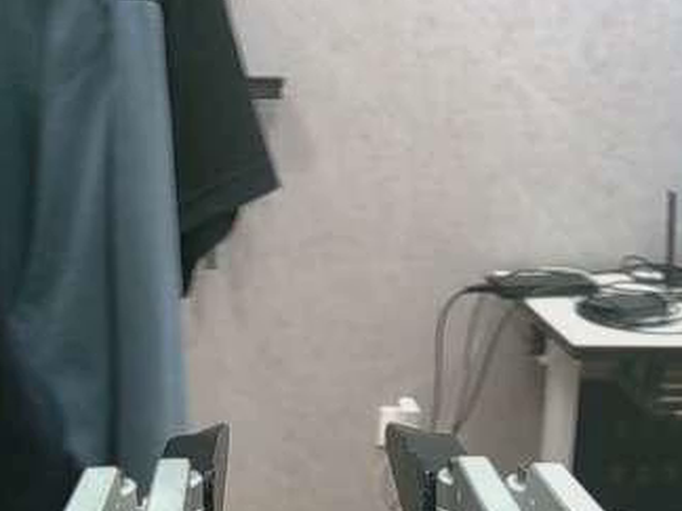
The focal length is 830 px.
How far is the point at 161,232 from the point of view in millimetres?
453

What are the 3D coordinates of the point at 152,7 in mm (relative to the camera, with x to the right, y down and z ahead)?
(-102, -135, 442)

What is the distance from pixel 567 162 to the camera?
1714mm

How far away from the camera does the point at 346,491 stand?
1.820 metres

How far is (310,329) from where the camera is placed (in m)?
1.744

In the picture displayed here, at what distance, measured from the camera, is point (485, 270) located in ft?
5.723

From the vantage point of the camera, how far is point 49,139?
1.460 ft

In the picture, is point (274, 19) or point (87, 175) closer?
point (87, 175)

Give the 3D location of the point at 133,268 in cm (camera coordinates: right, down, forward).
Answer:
(-11.3, 0.7, 44.4)

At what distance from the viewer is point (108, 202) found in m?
0.445

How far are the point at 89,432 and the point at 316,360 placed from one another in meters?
1.316

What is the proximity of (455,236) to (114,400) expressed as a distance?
4.340 ft

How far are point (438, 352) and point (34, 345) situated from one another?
4.567 feet

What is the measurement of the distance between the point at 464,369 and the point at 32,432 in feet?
4.741

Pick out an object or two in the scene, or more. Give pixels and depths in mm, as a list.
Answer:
- garment (203, 85): 492 mm

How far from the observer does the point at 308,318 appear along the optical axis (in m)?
1.739

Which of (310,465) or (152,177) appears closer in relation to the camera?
(152,177)

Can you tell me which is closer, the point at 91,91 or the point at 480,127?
the point at 91,91
